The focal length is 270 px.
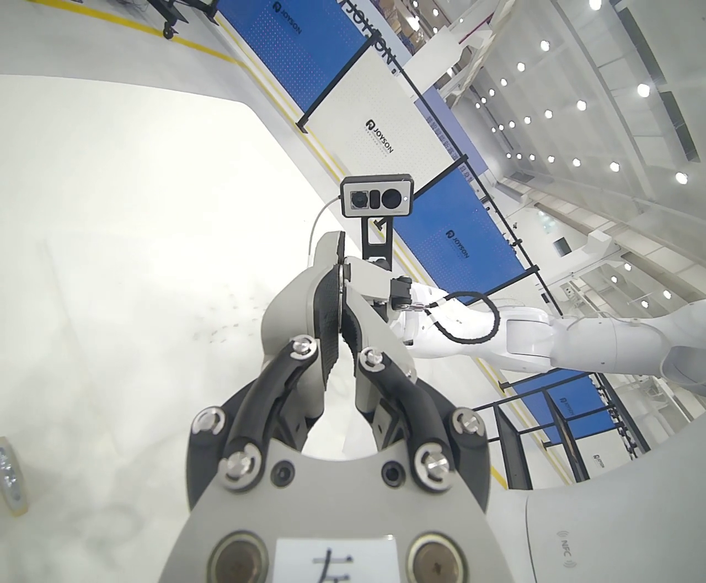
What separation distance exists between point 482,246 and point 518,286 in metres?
0.73

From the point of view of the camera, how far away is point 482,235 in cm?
289.4

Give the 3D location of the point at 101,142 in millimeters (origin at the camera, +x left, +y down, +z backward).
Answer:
(284, -175, -288)

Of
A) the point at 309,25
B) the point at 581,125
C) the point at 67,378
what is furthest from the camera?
the point at 581,125

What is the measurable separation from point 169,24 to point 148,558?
10.076 feet

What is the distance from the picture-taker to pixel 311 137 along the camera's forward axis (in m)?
2.98

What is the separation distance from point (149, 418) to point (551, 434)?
18.972 feet

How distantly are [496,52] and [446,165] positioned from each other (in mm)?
5584

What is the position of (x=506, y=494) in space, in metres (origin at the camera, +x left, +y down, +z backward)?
(-0.240, 0.297, -0.366)

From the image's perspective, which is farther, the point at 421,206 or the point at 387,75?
the point at 421,206

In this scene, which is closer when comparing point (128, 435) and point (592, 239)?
point (128, 435)

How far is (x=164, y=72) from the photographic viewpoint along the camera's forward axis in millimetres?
1629

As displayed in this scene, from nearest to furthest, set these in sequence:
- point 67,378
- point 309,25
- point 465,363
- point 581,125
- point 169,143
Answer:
point 67,378 → point 169,143 → point 309,25 → point 465,363 → point 581,125

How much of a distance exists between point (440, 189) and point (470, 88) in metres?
5.63

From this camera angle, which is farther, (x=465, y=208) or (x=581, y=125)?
(x=581, y=125)

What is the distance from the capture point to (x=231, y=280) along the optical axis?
34.6cm

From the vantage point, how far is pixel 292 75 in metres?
2.61

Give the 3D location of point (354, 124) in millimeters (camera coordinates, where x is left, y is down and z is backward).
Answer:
(-127, -1733, -2692)

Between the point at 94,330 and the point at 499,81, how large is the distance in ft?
28.66

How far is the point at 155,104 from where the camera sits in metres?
0.39

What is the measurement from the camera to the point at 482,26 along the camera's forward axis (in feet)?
15.75

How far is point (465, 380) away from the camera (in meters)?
3.03

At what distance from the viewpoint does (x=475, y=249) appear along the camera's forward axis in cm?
298.6
